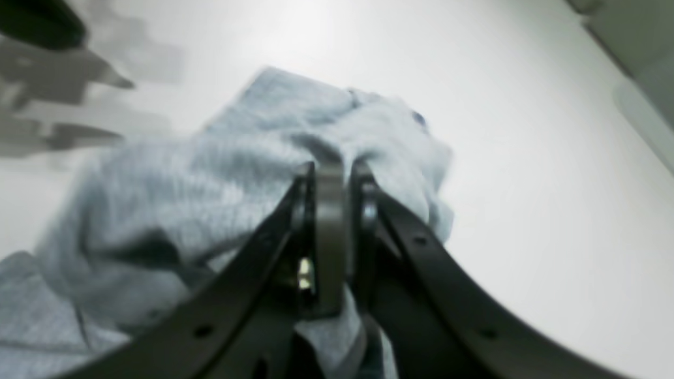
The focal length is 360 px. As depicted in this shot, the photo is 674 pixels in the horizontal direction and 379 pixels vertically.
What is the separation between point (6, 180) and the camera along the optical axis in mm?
270

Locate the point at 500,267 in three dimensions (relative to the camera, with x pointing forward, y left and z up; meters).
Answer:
(0.362, -0.168, -0.080)

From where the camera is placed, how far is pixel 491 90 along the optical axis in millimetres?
441

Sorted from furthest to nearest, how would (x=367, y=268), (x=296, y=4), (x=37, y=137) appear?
(x=296, y=4) → (x=37, y=137) → (x=367, y=268)

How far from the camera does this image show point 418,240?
8.4 centimetres

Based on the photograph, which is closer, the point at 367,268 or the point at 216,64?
the point at 367,268

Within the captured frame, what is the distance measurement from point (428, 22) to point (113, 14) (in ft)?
1.133

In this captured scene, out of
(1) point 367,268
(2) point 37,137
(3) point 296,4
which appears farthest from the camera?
(3) point 296,4

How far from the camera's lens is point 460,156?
0.394 m

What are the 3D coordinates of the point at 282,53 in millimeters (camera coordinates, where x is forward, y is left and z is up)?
(374, 56, 139)

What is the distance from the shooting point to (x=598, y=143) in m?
0.465

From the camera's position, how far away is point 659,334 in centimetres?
39.0

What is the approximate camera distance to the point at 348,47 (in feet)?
1.313

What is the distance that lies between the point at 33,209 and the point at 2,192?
0.084 ft

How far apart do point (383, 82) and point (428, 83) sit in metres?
0.056

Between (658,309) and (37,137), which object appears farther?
(658,309)

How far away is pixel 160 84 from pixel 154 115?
1.25 inches

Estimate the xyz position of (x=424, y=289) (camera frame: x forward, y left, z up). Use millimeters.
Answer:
(67, -17, -19)

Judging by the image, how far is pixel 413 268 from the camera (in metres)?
0.073

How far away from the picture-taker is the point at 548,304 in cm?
36.2

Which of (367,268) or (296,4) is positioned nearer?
(367,268)

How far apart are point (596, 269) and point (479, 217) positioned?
15.5 centimetres

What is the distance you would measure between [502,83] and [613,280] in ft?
0.868
